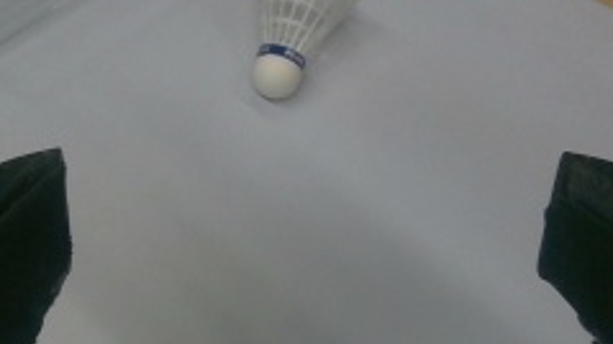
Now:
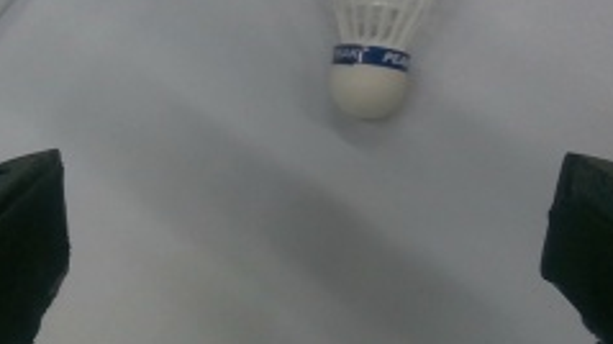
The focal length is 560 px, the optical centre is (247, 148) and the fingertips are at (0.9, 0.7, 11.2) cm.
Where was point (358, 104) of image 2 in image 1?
[267, 85]
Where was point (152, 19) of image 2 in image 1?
[146, 32]
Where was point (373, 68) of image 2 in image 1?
[279, 58]
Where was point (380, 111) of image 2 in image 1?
[282, 93]
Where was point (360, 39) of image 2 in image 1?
[273, 41]
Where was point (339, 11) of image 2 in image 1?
[263, 29]
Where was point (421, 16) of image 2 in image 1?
[312, 37]
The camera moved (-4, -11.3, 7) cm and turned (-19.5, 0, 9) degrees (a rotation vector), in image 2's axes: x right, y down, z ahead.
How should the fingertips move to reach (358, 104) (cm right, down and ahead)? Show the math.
Same point in image 1: (267, 85)
Lens distortion: small
With the camera's turn undone = (267, 85) rotated by (19.5, 0, -9) degrees = (242, -126)
Shift in y = -126 - 104 = -230 px
Pixels from centre = -126 - 148 = -274 px
Depth = (focal length * move down - pixels from centre * move ahead) / shift = (560 * (-11.3) - (-274) * 7) / (-230) = (-6328 - (-1918)) / (-230) = -4410 / (-230) = 19.2 cm
Right of the camera = (x - centre x) * depth / focal length = (358 - 247) * 19.2 / 560 = 3.8 cm
Down from the camera = (y - centre y) * depth / focal length = (104 - 148) * 19.2 / 560 = -1.5 cm
From the fingertips = (right, down, depth) - fingertips = (3.8, -1.5, 19.2) - (0.9, 0.7, 11.2) = (2.9, -2.2, 8.0) cm
Between the fingers? no
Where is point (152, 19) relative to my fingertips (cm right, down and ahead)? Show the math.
Same point in image 1: (146, 32)
Lens distortion: small
With the camera's turn undone = (146, 32) rotated by (19.5, 0, -9) degrees = (96, -169)
Shift in y = -169 - 19 = -188 px
Pixels from centre = -169 - 148 = -317 px
Depth = (focal length * move down - pixels from centre * move ahead) / shift = (560 * (-11.3) - (-317) * 7) / (-188) = (-6328 - (-2219)) / (-188) = -4109 / (-188) = 21.9 cm
Right of the camera = (x - centre x) * depth / focal length = (152 - 247) * 21.9 / 560 = -3.7 cm
Down from the camera = (y - centre y) * depth / focal length = (19 - 148) * 21.9 / 560 = -5.0 cm
From the fingertips = (right, down, depth) - fingertips = (-3.7, -5.0, 21.9) - (0.9, 0.7, 11.2) = (-4.6, -5.7, 10.7) cm
Between the fingers? no
